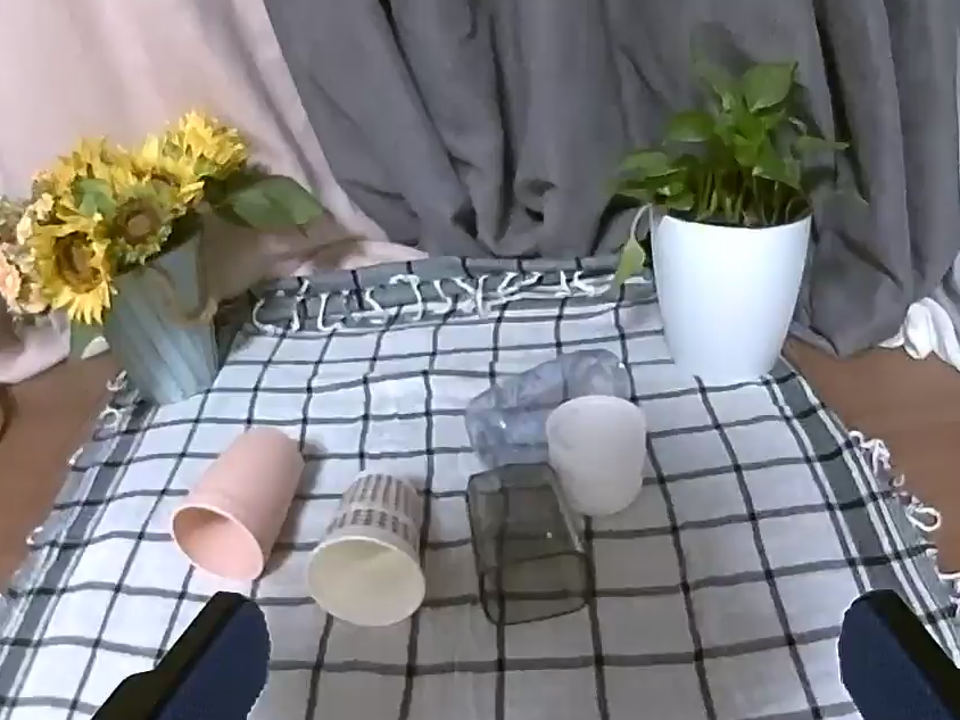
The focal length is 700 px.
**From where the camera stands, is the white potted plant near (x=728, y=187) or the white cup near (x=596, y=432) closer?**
The white cup

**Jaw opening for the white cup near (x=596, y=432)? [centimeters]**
6 centimeters

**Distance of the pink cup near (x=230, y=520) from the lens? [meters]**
0.46 meters

